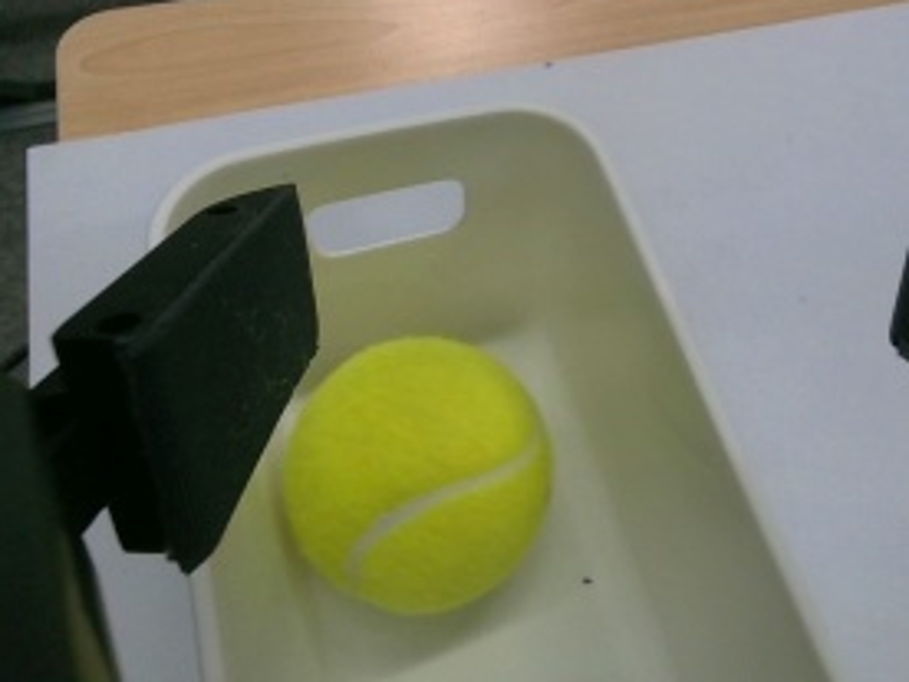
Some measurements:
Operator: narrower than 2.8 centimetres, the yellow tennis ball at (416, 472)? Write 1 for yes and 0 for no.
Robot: 0
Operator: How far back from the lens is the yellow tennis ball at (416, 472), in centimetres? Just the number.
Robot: 15.5
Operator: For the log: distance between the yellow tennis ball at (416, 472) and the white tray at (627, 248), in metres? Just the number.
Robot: 0.067
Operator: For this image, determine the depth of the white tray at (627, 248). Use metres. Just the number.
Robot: 0.157
